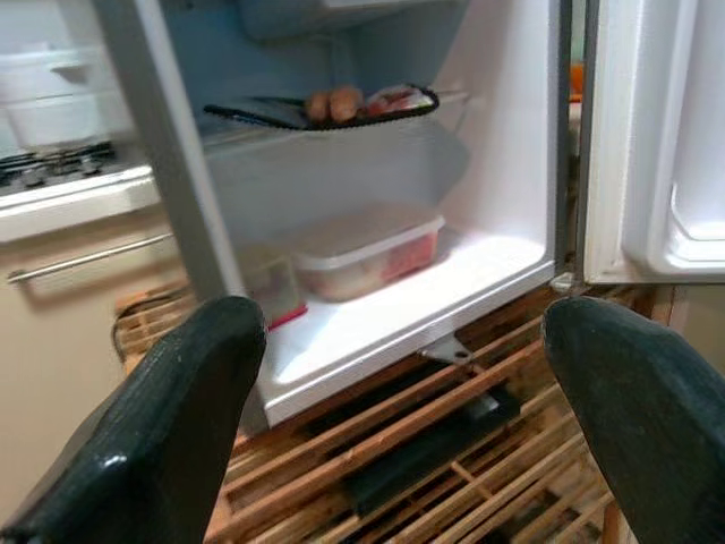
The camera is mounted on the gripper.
What depth does the camera see the surface at <659, 163> at?
A: 76cm B: 39cm
B
Compute the depth of the surface at <603, 351> in camera coordinates.
A: 8cm B: 14cm
A
State how much farther from the camera the surface at <446, 68> is than the small jar near <272, 286>.
A: 8cm B: 4cm
A
Compute the depth of the surface at <513, 409> in camera coordinates.
A: 209cm B: 112cm C: 60cm
C
what depth is the surface at <298, 298> at
A: 49cm B: 84cm C: 17cm D: 29cm
A
Estimate the true distance between the small jar near <272, 286> and the surface at <603, 351>.
A: 65cm B: 42cm
B
distance from camera to the surface at <313, 251>?
A: 50cm B: 25cm C: 101cm
A
What's the length of the vector from the surface at <298, 298> to the surface at <500, 230>?
A: 13cm B: 56cm C: 27cm D: 118cm
C
